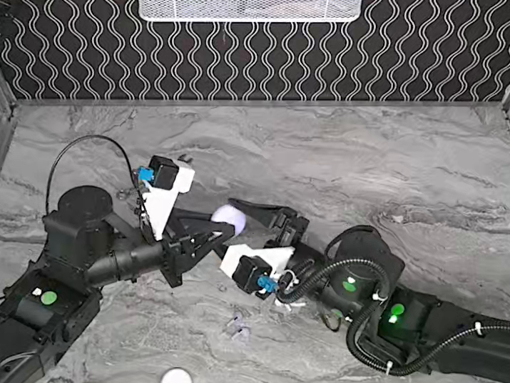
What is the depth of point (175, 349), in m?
0.879
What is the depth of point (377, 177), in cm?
110.5
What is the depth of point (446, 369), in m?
0.557
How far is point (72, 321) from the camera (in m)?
0.544
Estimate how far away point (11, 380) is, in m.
0.491
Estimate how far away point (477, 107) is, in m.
1.230
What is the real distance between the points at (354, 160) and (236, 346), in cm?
46.6
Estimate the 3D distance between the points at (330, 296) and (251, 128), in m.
0.623
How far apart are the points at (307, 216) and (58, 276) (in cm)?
58.2
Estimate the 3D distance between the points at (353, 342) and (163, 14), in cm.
61.2
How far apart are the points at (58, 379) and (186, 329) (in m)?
0.216
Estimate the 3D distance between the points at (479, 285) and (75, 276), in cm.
72.5
